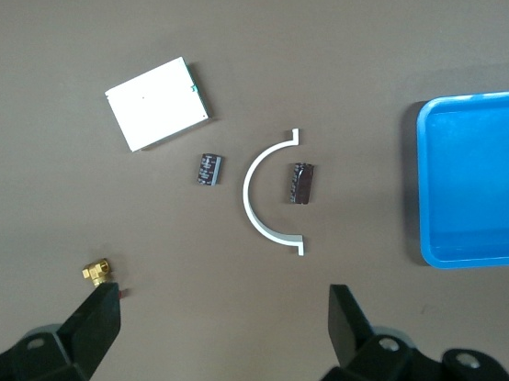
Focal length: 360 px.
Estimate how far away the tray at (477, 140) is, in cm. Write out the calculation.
Actual size ≈ 26.2 cm
Edges: (476, 94), (481, 266)
Size in the image = sqrt((481 - 476)^2 + (266 - 94)^2) = 172 px
Depth = focal length * actual size / size in the image = 360 * 26.2 / 172 = 54.8 cm
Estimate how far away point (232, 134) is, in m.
0.57
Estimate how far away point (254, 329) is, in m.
0.61
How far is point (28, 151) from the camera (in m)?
0.59
